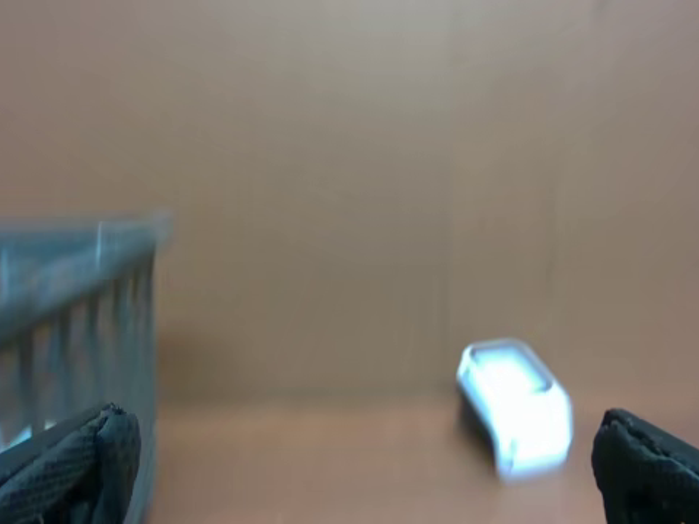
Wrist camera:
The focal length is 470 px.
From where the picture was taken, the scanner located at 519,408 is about 51.0cm away.
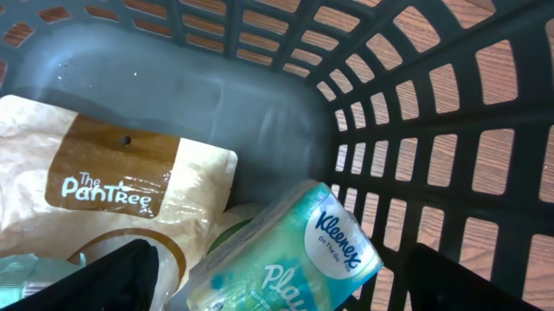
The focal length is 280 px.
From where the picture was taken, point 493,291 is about 6.2cm away.
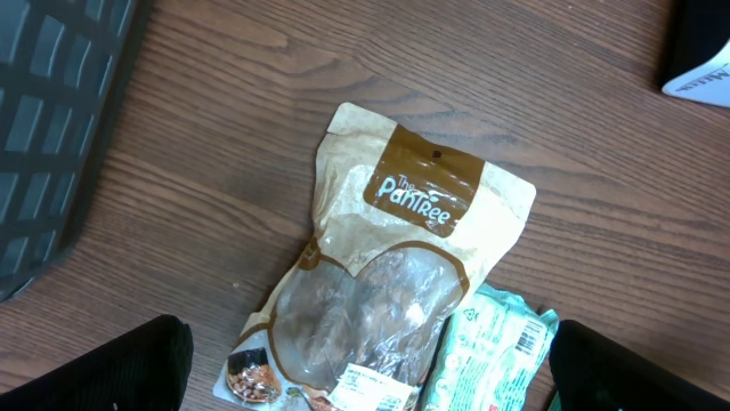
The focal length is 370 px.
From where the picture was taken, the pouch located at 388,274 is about 24.5cm away.
